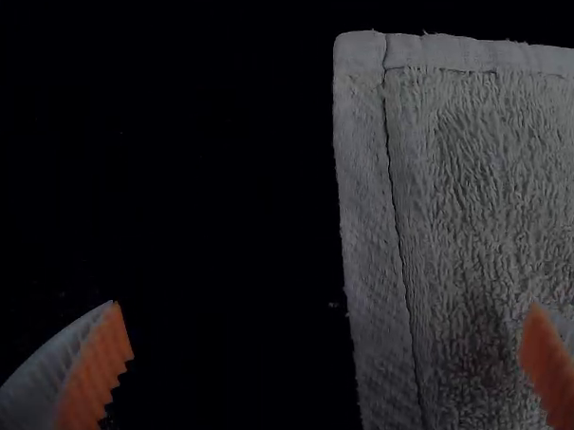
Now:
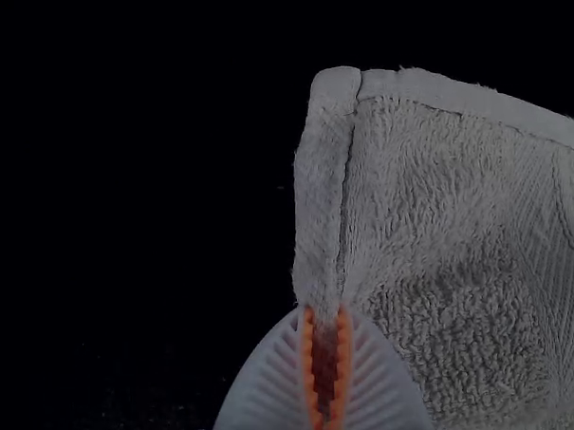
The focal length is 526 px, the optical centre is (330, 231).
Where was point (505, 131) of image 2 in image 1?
moved
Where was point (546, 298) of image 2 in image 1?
out of view
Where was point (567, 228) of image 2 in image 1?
out of view
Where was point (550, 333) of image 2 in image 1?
out of view
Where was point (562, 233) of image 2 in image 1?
out of view
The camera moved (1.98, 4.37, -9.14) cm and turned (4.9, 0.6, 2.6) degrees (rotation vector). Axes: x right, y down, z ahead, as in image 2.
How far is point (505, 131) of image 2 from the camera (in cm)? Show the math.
Match in image 1: it moved, so can't triangulate
Depth by eye: about 17.4 cm
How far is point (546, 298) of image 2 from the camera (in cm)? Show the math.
Match in image 1: out of view, so can't triangulate
Depth by eye: about 16.2 cm
